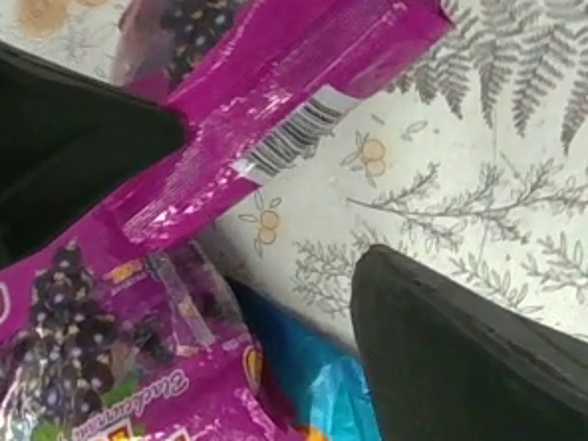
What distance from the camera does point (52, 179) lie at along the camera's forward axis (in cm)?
26.5

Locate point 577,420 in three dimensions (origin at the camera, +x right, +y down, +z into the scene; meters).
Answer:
(0.025, 0.018, 0.086)

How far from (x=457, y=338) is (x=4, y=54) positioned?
0.171 m

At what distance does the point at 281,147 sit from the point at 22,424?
0.575 feet

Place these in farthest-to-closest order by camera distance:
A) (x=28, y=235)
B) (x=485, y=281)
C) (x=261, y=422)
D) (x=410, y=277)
(x=485, y=281)
(x=261, y=422)
(x=28, y=235)
(x=410, y=277)

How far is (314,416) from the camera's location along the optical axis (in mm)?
396

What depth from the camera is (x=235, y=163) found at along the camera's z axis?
30.5 centimetres

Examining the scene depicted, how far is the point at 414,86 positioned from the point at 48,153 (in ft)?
0.611

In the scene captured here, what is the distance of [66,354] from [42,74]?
0.160 metres

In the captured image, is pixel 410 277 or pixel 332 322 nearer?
pixel 410 277

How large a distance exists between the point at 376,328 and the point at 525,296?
0.250 metres

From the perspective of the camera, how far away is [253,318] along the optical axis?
420 mm

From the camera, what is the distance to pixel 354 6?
10.61 inches

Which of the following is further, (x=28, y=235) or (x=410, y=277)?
(x=28, y=235)

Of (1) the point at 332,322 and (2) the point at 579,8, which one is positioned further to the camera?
(1) the point at 332,322

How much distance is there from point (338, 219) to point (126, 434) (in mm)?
137

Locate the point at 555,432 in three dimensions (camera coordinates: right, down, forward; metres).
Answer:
(0.024, 0.020, 0.090)

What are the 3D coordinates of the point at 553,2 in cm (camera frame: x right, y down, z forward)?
(10.1, -8.8, 36.7)

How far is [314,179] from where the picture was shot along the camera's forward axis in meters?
0.414

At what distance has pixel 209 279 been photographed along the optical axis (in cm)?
39.5

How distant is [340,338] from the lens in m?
0.413

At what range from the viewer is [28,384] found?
1.213 feet

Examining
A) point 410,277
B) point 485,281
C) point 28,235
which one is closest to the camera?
point 410,277
